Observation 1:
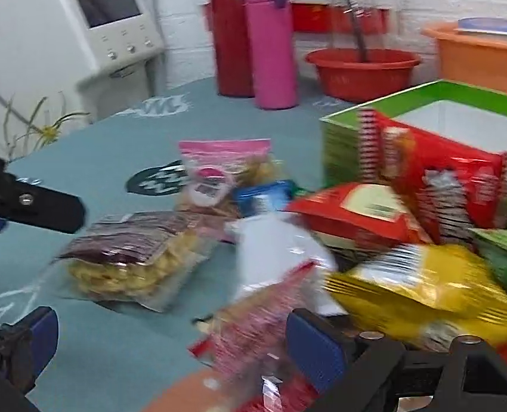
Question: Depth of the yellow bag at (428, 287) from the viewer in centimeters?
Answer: 17.2 centimetres.

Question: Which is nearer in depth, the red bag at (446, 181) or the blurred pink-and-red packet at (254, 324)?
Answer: The blurred pink-and-red packet.

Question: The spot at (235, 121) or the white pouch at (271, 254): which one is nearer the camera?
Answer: The white pouch at (271, 254).

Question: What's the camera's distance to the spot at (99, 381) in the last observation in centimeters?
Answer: 21.2 centimetres.

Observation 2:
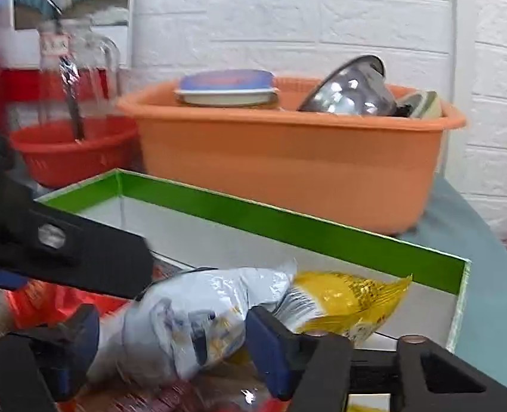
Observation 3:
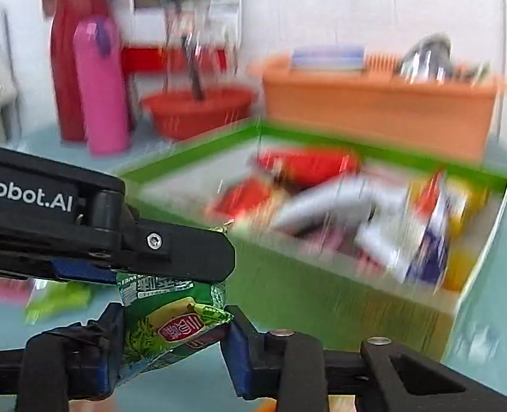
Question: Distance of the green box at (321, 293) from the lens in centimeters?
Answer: 23.1 centimetres.

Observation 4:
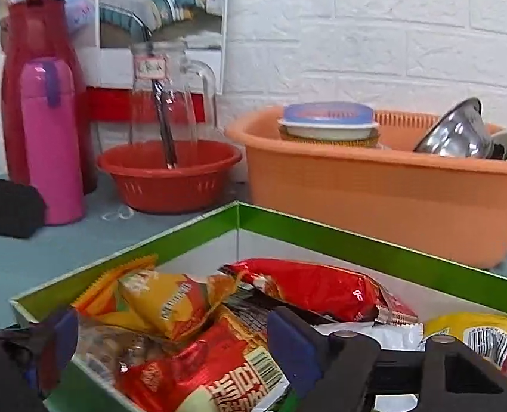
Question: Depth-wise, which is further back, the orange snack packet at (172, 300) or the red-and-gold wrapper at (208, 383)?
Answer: The orange snack packet.

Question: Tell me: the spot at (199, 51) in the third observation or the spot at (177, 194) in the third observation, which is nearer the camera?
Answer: The spot at (177, 194) in the third observation.

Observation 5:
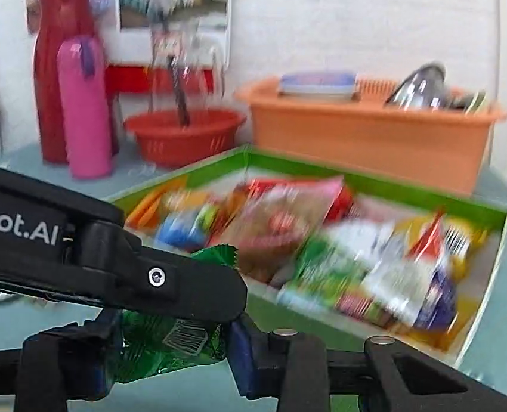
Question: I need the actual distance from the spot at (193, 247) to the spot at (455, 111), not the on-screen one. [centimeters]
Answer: 31.0 centimetres.

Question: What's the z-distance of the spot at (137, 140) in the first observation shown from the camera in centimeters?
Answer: 55.9 centimetres.

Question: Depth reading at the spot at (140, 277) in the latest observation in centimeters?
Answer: 8.6 centimetres.

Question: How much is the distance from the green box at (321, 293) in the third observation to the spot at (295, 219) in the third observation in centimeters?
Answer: 8.0 centimetres.

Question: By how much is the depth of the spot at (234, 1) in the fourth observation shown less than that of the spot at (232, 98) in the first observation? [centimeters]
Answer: 14.2 centimetres.

